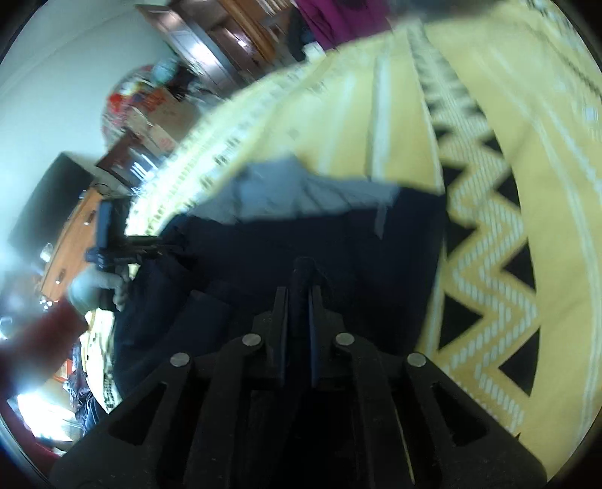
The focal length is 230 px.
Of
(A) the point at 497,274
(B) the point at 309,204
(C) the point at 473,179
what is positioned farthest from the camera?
(B) the point at 309,204

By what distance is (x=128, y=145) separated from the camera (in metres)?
1.394

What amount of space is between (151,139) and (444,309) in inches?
81.34

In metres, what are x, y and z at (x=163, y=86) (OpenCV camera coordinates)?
(-1.188, -1.326, 1.409)

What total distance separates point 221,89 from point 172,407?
8.631 feet

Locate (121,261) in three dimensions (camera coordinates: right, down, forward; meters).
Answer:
(-0.225, 0.028, 0.224)

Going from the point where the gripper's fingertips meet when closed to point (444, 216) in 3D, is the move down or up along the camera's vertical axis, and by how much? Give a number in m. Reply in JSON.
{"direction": "up", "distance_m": 0.057}

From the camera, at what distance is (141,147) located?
1.457 metres

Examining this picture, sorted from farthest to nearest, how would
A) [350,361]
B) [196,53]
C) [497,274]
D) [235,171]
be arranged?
[196,53]
[235,171]
[497,274]
[350,361]

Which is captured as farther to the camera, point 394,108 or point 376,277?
point 394,108

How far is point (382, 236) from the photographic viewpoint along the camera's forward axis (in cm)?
18.3

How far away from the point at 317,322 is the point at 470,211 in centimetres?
16.2

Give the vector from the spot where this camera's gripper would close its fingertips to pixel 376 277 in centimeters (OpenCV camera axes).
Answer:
(5.5, -0.9, 3.7)

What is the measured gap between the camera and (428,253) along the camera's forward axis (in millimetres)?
158

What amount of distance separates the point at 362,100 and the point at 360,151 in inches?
6.60

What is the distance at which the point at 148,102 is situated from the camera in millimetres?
1289

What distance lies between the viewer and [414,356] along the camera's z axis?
0.066 meters

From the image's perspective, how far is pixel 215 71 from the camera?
6.084ft

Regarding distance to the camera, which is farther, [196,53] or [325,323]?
[196,53]

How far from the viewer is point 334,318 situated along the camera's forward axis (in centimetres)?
9.3

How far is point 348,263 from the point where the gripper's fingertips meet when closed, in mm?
69

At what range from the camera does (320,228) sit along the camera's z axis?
22.1cm

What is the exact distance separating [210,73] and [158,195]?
1990mm

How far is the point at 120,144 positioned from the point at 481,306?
7.124 feet

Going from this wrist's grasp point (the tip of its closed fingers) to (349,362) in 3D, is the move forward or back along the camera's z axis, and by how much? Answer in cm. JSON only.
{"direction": "back", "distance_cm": 6.0}

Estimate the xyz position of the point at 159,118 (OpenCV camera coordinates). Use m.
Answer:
(-1.109, -0.953, 1.380)

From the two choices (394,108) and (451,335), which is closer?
(451,335)
